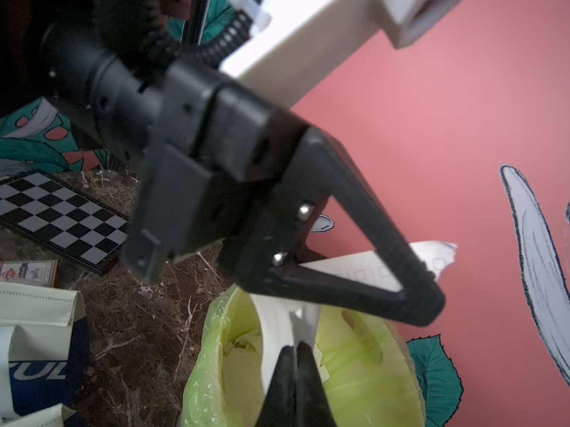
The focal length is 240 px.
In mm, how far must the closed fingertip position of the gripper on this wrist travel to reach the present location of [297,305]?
19

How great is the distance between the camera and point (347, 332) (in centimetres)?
39.1

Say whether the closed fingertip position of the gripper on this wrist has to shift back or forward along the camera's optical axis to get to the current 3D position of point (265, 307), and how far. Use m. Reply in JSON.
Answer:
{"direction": "forward", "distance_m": 0.017}

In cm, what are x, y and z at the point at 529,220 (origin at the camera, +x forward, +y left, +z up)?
(36.3, -38.5, -1.0)

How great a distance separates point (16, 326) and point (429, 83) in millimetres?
611

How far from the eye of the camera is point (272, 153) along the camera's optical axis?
0.236 ft

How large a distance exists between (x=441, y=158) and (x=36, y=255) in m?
0.788

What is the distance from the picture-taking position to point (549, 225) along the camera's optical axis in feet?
1.151

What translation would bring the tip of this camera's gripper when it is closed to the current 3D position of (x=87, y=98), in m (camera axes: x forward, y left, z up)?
(0.011, 0.087, 0.098)

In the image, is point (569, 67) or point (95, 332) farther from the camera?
point (95, 332)

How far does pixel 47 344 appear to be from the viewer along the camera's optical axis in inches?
9.45

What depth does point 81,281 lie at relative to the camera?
1.593 feet

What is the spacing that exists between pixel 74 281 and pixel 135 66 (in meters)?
0.548

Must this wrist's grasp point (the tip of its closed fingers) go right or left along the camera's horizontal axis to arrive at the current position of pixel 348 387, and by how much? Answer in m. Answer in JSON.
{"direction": "right", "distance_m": 0.099}

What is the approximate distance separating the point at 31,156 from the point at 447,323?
102.2 centimetres

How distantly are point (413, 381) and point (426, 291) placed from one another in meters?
0.296

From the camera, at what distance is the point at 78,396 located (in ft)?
1.213

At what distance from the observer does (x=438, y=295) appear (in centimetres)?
8.7

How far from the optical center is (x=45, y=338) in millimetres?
237

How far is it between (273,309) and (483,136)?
45.6 cm

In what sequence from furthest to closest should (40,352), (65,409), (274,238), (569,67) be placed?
(569,67) → (40,352) → (65,409) → (274,238)

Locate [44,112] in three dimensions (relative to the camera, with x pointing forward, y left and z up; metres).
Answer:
(0.588, 0.567, 0.221)

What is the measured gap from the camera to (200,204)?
67mm

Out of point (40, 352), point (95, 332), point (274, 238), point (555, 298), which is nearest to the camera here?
point (274, 238)

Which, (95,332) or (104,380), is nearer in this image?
(104,380)

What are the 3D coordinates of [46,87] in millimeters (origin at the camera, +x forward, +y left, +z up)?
(113, 108, 53)
